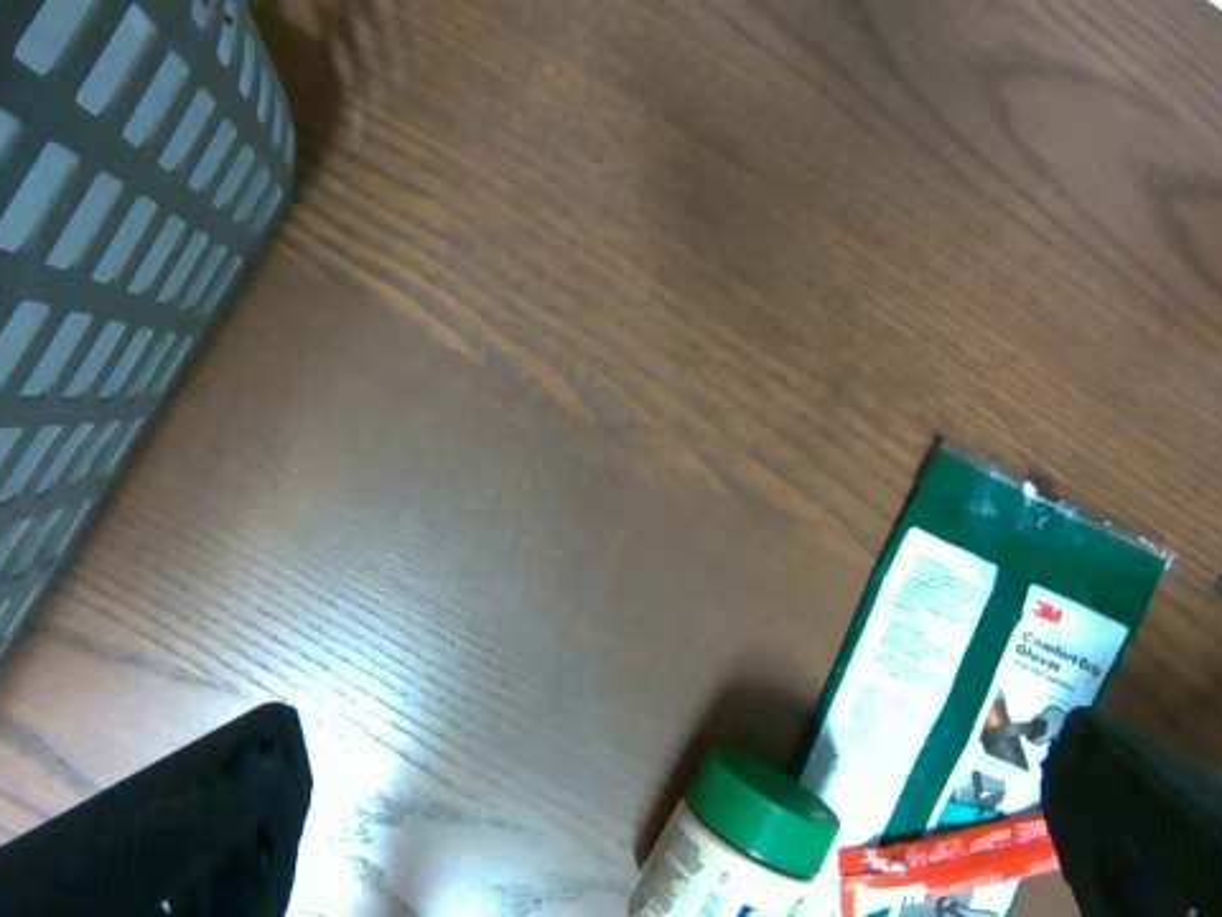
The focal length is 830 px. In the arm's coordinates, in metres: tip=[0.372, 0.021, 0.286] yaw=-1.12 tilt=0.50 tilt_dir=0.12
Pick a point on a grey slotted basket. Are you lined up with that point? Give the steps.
Grey slotted basket: at (72, 136)
Going straight down, the gripper lands at: (556, 540)
Offset right in the image ≈ -0.119 m
Offset up in the image ≈ 0.108 m
Image right, in the arm's axes = (cos(yaw), sin(yaw)) = (cos(-1.12), sin(-1.12)) = (0.436, -0.900)
Image up, in the arm's axes = (-sin(yaw), cos(yaw)) = (0.900, 0.436)
Move = offset right * image right + offset up * image up = -0.119 * (0.436, -0.900) + 0.108 * (0.900, 0.436) = (0.045, 0.154) m
Goal = tip + move = (0.372, 0.021) + (0.045, 0.154) = (0.417, 0.175) m
Distance to move = sqrt(0.045^2 + 0.154^2) = 0.160 m
Lined up (within 0.02 m)? 0.160 >= 0.02, so no
